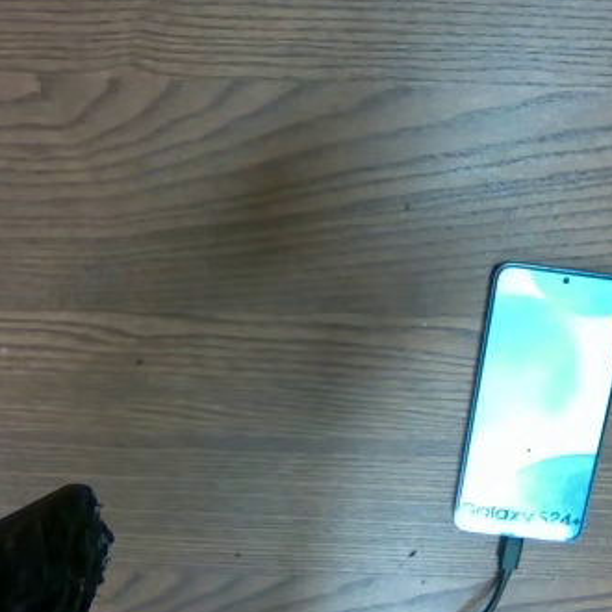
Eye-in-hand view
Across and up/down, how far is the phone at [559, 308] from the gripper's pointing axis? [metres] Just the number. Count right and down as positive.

[+0.085, +0.069]

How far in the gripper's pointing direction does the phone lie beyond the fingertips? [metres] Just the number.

0.216

